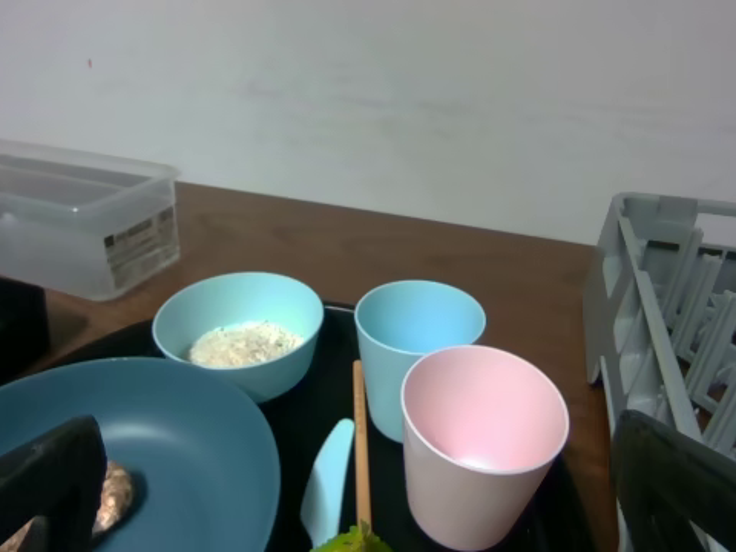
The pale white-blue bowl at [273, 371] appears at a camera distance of 32.1 centimeters.
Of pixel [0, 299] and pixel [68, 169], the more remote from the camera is pixel [68, 169].
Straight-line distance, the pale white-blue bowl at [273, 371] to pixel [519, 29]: 42.7 centimeters.
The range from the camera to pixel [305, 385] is 35.7 centimeters.
